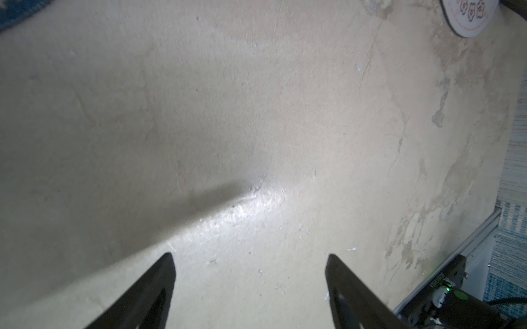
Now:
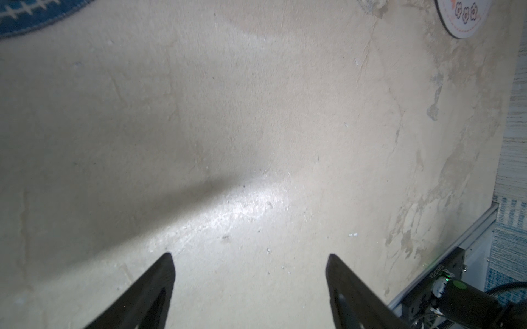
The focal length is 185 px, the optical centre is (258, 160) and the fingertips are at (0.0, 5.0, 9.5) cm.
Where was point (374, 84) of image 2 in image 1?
[377, 91]
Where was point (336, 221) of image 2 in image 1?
[333, 237]
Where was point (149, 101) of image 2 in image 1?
[122, 118]
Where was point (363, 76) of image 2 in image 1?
[365, 83]
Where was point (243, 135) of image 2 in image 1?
[231, 151]
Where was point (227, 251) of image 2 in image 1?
[214, 276]
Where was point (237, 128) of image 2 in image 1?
[225, 144]
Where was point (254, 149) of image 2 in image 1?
[244, 166]
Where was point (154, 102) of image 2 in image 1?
[128, 119]
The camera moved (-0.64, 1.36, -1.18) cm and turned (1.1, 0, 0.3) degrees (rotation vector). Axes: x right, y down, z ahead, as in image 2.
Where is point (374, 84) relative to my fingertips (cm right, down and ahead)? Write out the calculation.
Same point in image 1: (377, 91)
Lens distortion: small
Without the rotation = (377, 91) rotated by (-1.1, 0, -0.3) degrees = (376, 94)
Parallax in y = 94 − 84 = 10 px
Pixels from centre = 94 − 160 = -66 px
Depth = (focal length × move down − pixels from centre × move ahead) ÷ parallax = (185 × 1.36 − (-66) × (-1.18)) ÷ 10 = (251.6 − 77.88) ÷ 10 = 173.72 ÷ 10 = 17.4 cm
Right of the camera ≈ 11.0 cm
Down from the camera ≈ -6.8 cm
Offset = (right, down, depth) − fingertips = (11.0, -6.8, 17.4) − (0.0, 5.0, 9.5) = (11.0, -11.8, 7.9) cm
Between the fingers? no
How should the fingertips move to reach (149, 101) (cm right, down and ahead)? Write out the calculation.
Same point in image 1: (122, 118)
Lens distortion: small
Without the rotation = (122, 118) rotated by (-1.1, 0, -0.3) degrees = (122, 122)
Parallax in x = 122 − 149 = -27 px
Pixels from centre = 122 − 258 = -136 px
Depth = (focal length × move right − pixels from centre × move ahead) ÷ parallax = (185 × (-0.64) − (-136) × (-1.18)) ÷ (-27) = (-118.4 − 160.48) ÷ (-27) = -278.88 ÷ (-27) = 10.3 cm
Right of the camera ≈ -6.1 cm
Down from the camera ≈ -3.1 cm
Offset = (right, down, depth) − fingertips = (-6.1, -3.1, 10.3) − (0.0, 5.0, 9.5) = (-6.1, -8.1, 0.8) cm
Between the fingers? no
